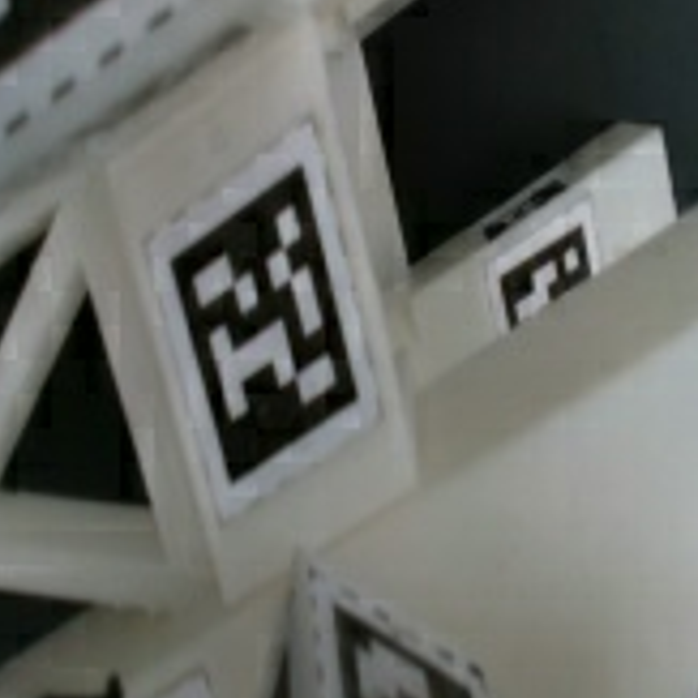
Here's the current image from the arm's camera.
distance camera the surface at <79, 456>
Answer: 0.207 metres.
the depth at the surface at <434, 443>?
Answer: 0.109 metres.
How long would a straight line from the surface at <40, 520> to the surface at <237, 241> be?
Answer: 0.054 metres.
